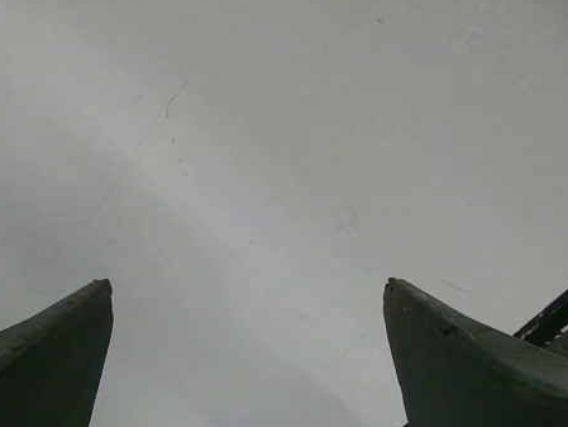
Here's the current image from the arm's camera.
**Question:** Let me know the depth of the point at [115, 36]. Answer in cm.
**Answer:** 35.4 centimetres

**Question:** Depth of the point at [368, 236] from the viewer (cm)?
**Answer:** 37.4 centimetres

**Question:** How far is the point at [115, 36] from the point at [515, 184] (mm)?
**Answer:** 306 millimetres

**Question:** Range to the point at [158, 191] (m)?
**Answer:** 0.375 metres

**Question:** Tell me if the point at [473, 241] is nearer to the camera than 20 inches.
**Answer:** Yes

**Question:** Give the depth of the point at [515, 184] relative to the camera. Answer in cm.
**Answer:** 36.2 centimetres

